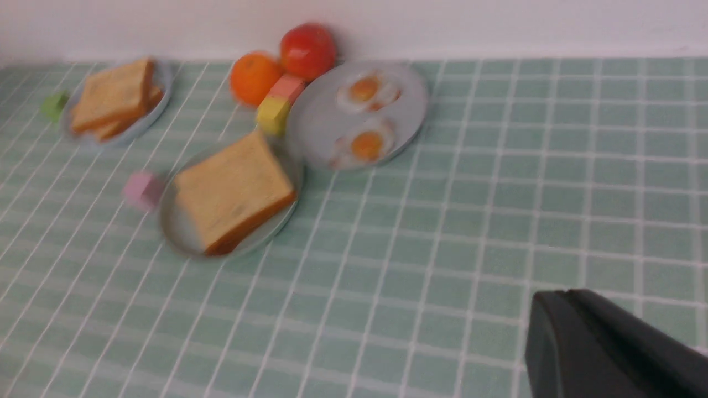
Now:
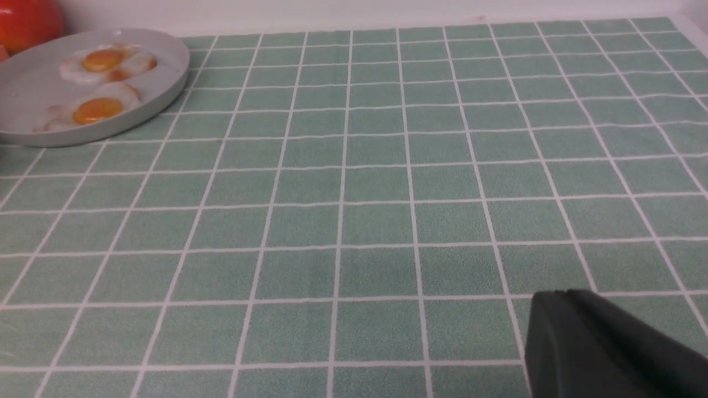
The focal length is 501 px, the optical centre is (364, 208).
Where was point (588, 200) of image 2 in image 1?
out of view
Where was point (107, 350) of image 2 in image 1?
[395, 329]
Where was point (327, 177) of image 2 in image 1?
[527, 221]
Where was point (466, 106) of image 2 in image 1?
[651, 160]
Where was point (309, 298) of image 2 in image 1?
[510, 318]
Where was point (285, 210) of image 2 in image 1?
[496, 247]
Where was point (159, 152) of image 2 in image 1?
[409, 183]
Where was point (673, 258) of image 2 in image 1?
out of view
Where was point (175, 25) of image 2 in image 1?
[412, 51]
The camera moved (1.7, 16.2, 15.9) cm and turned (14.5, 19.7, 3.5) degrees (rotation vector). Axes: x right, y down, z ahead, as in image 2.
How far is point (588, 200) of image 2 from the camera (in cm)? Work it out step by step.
Match in image 1: out of view, so can't triangulate
Depth ≈ 32.6 cm
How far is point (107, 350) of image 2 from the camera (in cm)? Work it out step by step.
Match in image 1: (395, 329)
Lens distortion: small
With the camera's turn undone = (395, 329) rotated by (-14.5, -19.7, -3.5) degrees = (225, 488)
Parallax in y = 488 − 350 = 138 px
Pixels from centre = 488 − 208 = 280 px
Depth = (focal length × move down − pixels from centre × move ahead) ÷ parallax = (501 × 16.2 − 280 × 15.9) ÷ 138 = (8116.2 − 4452) ÷ 138 = 3664.2 ÷ 138 = 26.6 cm
